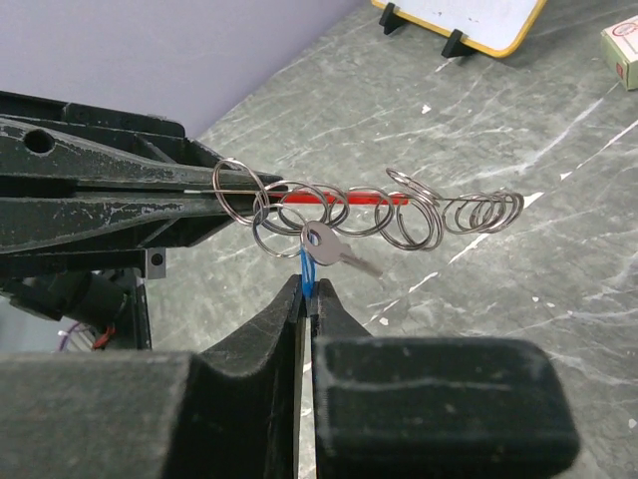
[request] Kindly provide the distance between the surface at (46, 334) and the surface at (622, 153). I need it in centimetres. A rough figure will do. Reply in plain English.
[reply] 76 centimetres
[request] Kindly provide the distance between the surface at (266, 323) and the surface at (502, 137). I need it in centimetres. A rough figure will do. Reply in plain English.
[reply] 37 centimetres
[request] Kindly provide the distance between the surface at (238, 147) and the surface at (606, 252). I need it in centimetres. A rough figure will do. Reply in plain English.
[reply] 50 centimetres
[request] nearer the camera? the surface at (606, 252) or the surface at (502, 137)
Reply in plain English.
[reply] Should be the surface at (606, 252).
[request] From the camera's point of view, which is nearer: the surface at (616, 439) or the surface at (46, 334)? Reply in plain English.
[reply] The closer one is the surface at (616, 439).
[request] Distance of the surface at (266, 323) from the lens? I need it in centimetres. A rough figure will do. Reply in plain English.
[reply] Somewhere near 10 centimetres.
[request] Which is the more faraway one, the surface at (238, 147) or the surface at (622, 153)? Reply in plain English.
[reply] the surface at (238, 147)
